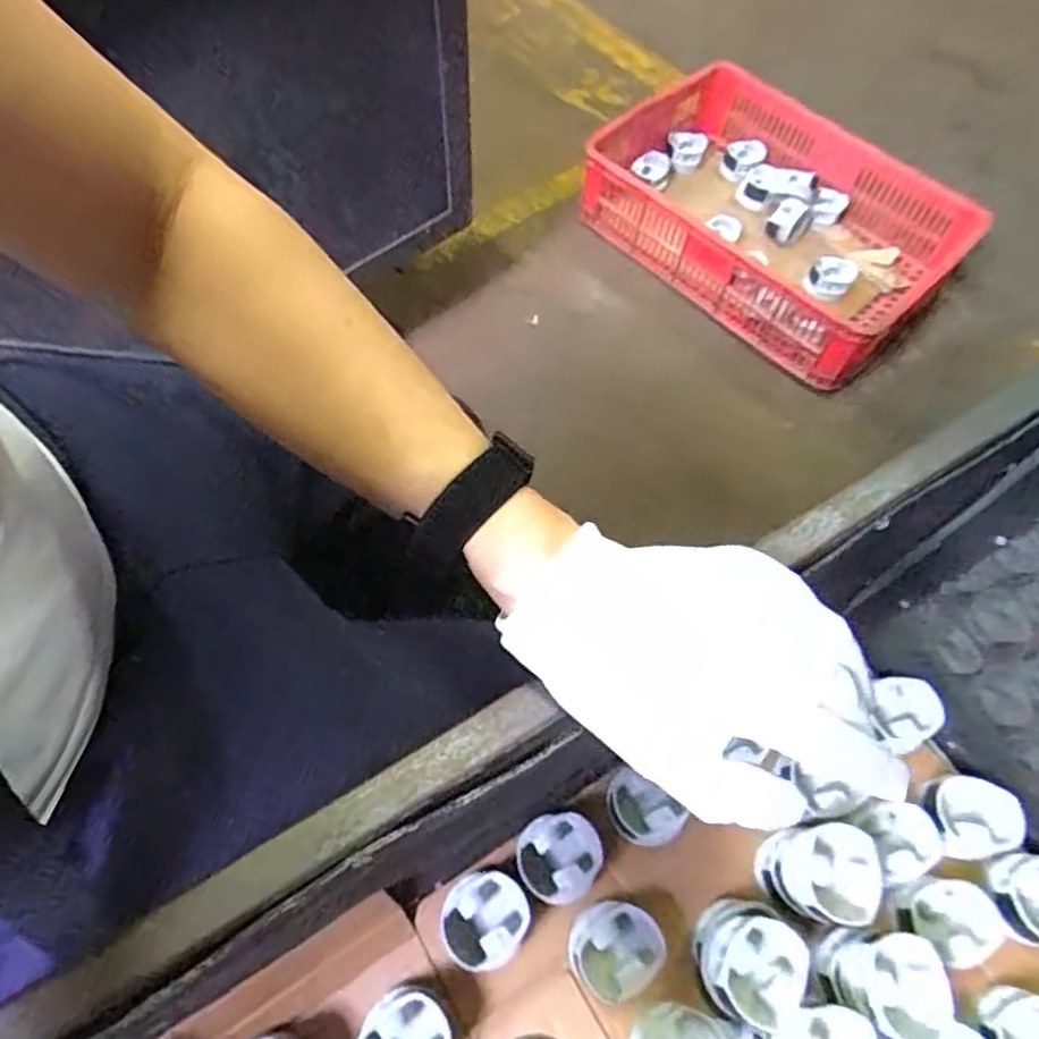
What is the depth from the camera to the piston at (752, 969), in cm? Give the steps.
Edge pixels: (762, 903), (762, 1038)
Actual size parallel to the image plane ≈ 11.5 cm
Size in pixels = 1038 − 903 = 135 px
Focal length ≈ 710 px
Depth = focal length × actual size / size in pixels = 710 × 11.5 / 135 = 60.5 cm
